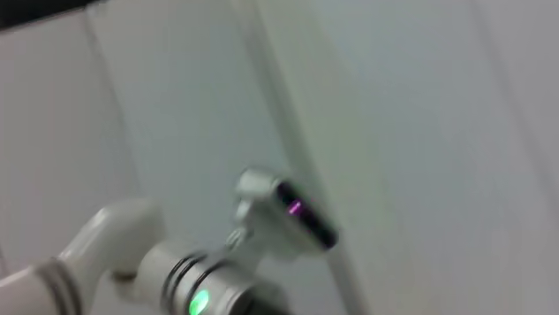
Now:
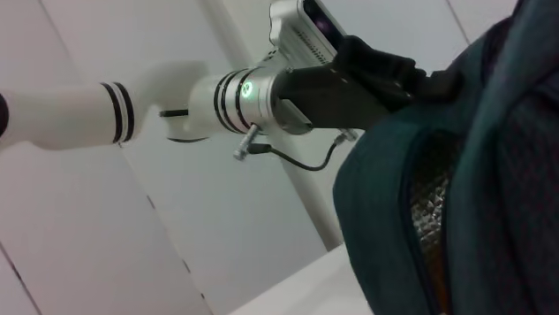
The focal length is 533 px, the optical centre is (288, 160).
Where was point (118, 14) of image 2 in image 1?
[185, 121]
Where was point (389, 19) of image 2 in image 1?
[479, 200]
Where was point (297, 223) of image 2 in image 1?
out of view
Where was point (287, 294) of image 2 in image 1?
out of view
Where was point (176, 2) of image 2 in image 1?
[245, 113]
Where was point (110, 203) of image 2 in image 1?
out of view
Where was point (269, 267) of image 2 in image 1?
out of view
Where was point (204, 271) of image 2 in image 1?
out of view
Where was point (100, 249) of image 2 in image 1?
out of view
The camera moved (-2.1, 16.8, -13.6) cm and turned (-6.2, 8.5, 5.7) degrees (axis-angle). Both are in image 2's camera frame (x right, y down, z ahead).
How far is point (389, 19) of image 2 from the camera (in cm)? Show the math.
Match in image 1: (479, 200)
Lens distortion: small
Without the rotation = (479, 200) rotated by (6.2, -8.5, -5.7) degrees = (394, 127)
Shift in y = 127 - 19 = 108 px
Pixels from centre = 127 - 160 = -33 px
Depth = (focal length * move down - pixels from centre * move ahead) / shift = (533 * 16.8 - (-33) * (-13.6)) / 108 = (8954.4 - 448.8) / 108 = 8505.6 / 108 = 78.8 cm
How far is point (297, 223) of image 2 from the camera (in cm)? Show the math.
Match in image 1: out of view, so can't triangulate
Depth ≈ 136.7 cm
